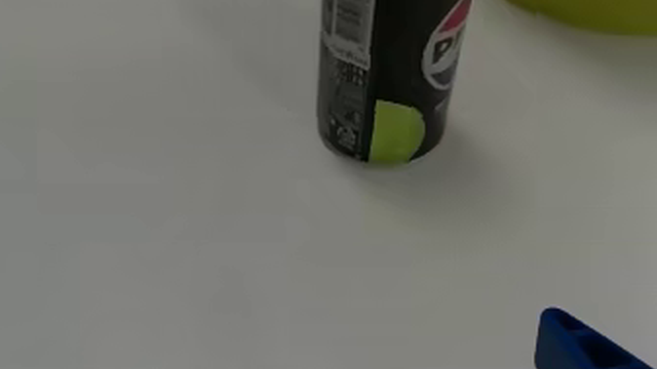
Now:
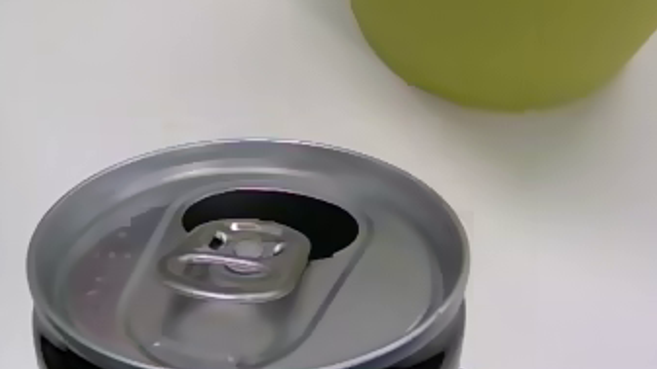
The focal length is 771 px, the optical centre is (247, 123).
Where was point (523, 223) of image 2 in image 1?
[642, 119]
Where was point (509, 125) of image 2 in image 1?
[623, 46]
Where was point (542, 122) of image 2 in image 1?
out of view
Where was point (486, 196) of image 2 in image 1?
[599, 94]
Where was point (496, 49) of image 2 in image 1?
out of view
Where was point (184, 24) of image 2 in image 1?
out of view
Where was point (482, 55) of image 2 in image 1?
out of view
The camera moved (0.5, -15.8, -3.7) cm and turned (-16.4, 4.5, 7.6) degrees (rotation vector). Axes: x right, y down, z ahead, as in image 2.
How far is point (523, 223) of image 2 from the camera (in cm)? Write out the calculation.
Match in image 1: (642, 119)
Lens distortion: small
Corrected for the turn = (642, 119) rotated by (16.4, -4.5, -7.6) degrees = (568, -154)
Shift in y = -154 - 223 = -377 px
Pixels from centre = -154 - 123 = -277 px
Depth = (focal length × move down - pixels from centre × move ahead) / shift = (771 × (-15.8) - (-277) × (-3.7)) / (-377) = (-12181.8 - 1024.9) / (-377) = -13206.7 / (-377) = 35.0 cm
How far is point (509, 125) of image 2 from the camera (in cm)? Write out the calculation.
Match in image 1: (623, 46)
Lens distortion: small
Corrected for the turn = (623, 46) rotated by (16.4, -4.5, -7.6) degrees = (549, -232)
Shift in y = -232 - 125 = -357 px
Pixels from centre = -232 - 123 = -355 px
Depth = (focal length × move down - pixels from centre × move ahead) / shift = (771 × (-15.8) - (-355) × (-3.7)) / (-357) = (-12181.8 - 1313.5) / (-357) = -13495.3 / (-357) = 37.8 cm
